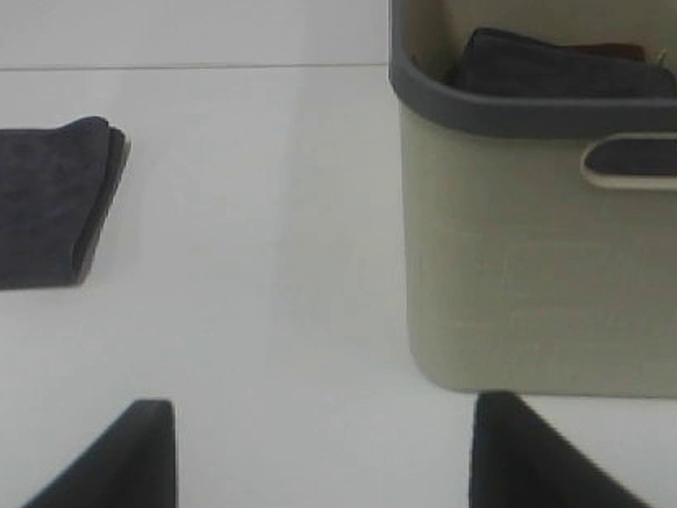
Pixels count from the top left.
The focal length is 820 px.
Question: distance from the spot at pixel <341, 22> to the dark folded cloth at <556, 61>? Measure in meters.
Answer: Approx. 0.233 meters.

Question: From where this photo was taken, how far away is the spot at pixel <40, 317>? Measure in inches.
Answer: Approx. 20.8 inches.

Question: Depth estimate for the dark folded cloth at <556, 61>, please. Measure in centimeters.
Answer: Approx. 65.3 centimeters.

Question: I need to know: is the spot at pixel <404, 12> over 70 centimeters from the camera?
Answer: No.

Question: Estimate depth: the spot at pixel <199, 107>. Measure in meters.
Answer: Approx. 0.695 meters.

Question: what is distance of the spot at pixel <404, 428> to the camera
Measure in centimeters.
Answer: Approx. 46.8 centimeters.

